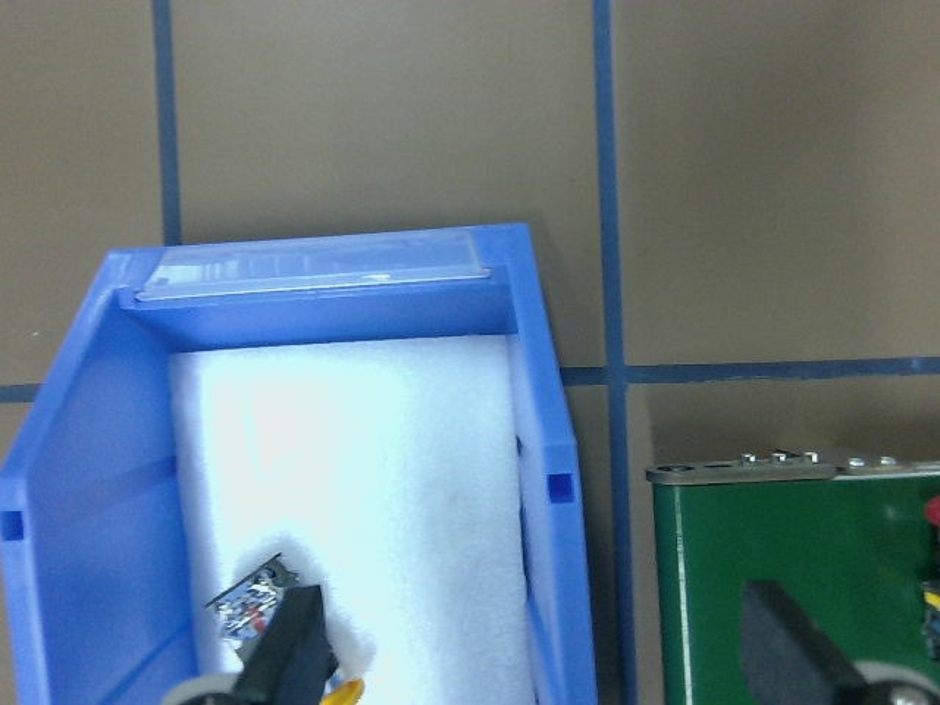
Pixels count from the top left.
**Is the blue bin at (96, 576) within a radius of 8.2 cm around the gripper fingertips? Format: JSON**
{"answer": false}

